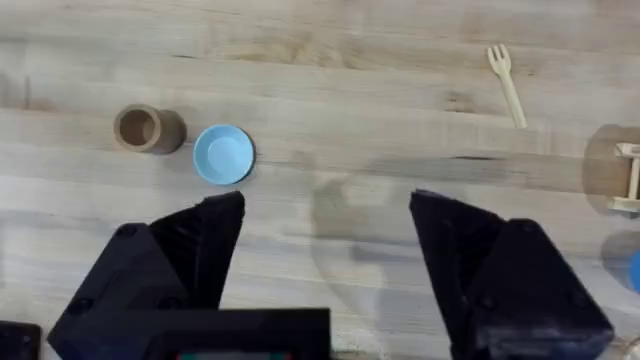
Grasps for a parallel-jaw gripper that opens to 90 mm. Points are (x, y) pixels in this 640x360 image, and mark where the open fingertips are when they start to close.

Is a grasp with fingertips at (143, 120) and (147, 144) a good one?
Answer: No

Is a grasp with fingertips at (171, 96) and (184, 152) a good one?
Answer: No

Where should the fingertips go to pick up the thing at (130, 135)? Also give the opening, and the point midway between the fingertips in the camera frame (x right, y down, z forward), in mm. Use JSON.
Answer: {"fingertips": [[143, 161], [159, 101]], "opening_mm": 78, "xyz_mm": [-218, -54, 460]}

